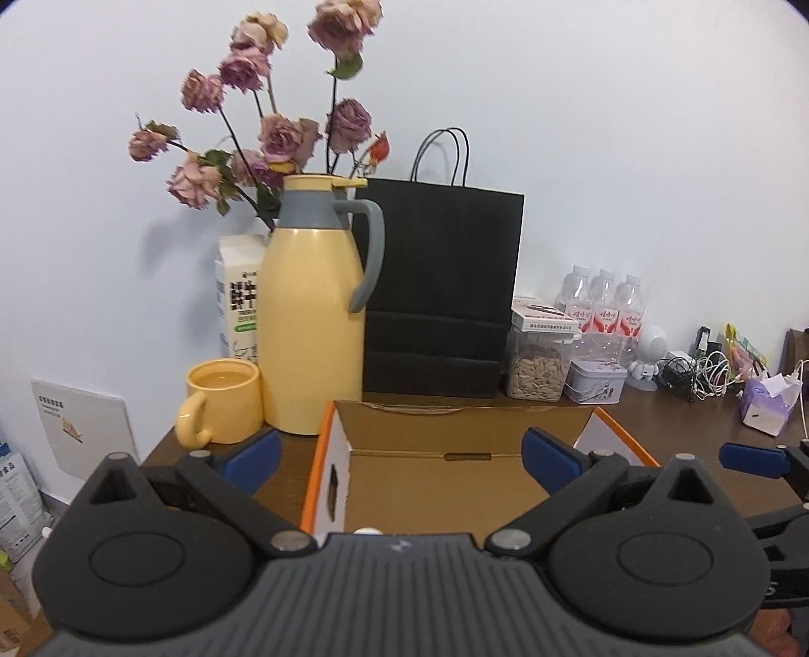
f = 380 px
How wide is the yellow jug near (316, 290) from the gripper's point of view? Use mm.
127 mm.
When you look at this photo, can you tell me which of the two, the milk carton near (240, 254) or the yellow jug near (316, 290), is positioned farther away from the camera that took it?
The milk carton.
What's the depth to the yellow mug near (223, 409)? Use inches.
15.6 in.
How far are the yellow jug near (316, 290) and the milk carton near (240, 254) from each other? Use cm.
16.3 cm.
